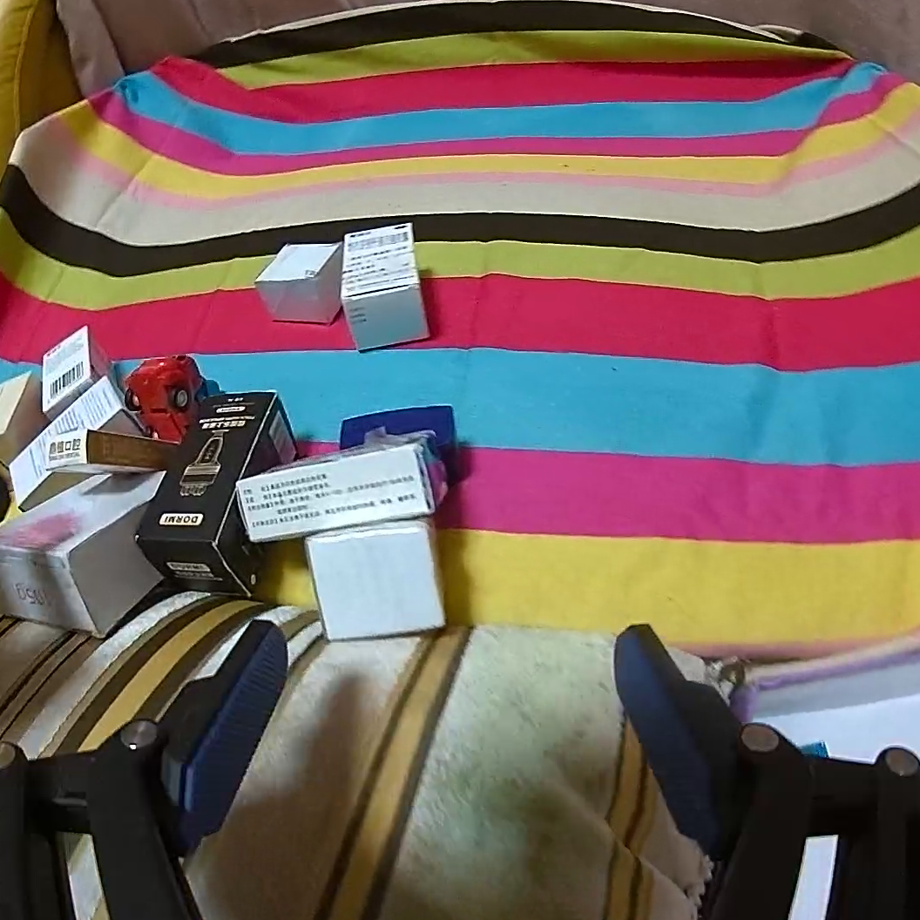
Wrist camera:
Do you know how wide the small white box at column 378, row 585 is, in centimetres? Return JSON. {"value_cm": 4.0}
